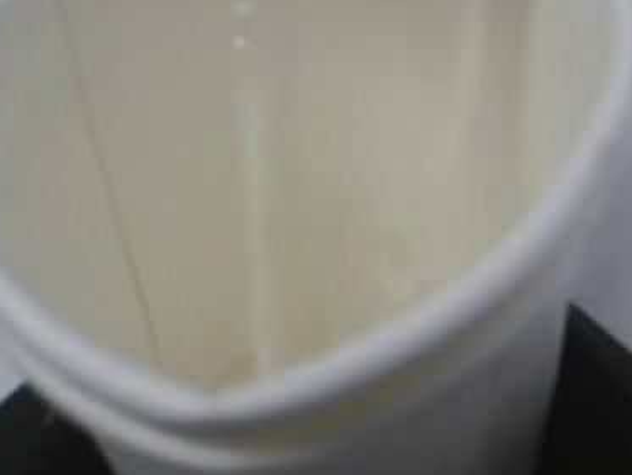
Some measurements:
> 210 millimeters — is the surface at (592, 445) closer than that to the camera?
Yep.
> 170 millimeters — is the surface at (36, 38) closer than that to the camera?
Yep.
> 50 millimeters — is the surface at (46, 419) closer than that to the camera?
Nope.
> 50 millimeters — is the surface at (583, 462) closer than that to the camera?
Nope.
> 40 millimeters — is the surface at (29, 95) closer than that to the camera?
Nope.
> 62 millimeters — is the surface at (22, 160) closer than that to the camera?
Nope.
